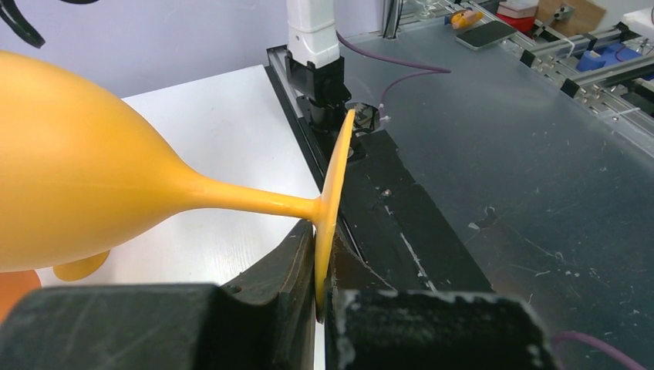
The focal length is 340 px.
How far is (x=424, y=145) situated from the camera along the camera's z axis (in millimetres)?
574

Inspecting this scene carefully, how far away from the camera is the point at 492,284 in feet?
1.357

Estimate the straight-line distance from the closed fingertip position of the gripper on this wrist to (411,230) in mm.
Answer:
342

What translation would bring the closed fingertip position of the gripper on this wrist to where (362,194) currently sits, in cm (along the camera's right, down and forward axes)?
(5.1, -0.8, 36.2)

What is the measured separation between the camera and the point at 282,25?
75.7 centimetres

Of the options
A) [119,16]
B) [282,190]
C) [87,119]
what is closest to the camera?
[87,119]

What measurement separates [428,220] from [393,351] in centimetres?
46.6

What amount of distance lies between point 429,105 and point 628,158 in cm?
33.1

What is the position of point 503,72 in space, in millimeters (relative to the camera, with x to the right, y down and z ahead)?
(363, -247, 701)

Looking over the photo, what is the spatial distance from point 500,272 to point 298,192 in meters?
0.303

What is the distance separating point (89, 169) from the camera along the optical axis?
0.339ft

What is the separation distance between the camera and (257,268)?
0.092m

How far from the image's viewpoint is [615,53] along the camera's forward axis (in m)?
0.717

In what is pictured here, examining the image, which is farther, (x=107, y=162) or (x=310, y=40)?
(x=310, y=40)

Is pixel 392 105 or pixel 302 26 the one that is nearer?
pixel 302 26

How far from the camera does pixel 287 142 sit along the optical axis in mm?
596

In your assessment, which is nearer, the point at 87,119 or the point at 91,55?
the point at 87,119

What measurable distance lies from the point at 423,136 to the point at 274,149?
0.857ft

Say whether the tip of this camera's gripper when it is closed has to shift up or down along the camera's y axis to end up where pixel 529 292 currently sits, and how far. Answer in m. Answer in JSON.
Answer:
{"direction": "down", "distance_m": 0.110}

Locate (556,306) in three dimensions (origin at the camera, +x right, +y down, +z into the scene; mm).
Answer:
(268, 140, 394)

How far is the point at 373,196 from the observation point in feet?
1.666

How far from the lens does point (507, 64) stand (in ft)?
2.361

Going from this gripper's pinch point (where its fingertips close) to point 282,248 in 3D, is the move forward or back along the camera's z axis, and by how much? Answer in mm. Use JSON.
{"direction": "back", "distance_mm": 43}

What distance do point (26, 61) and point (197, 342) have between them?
12.6cm

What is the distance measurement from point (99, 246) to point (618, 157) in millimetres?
695

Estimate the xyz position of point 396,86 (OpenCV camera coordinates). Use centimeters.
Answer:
(13.3, -20.9, 68.3)

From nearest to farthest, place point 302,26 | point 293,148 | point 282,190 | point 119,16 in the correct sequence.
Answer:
point 302,26, point 282,190, point 293,148, point 119,16
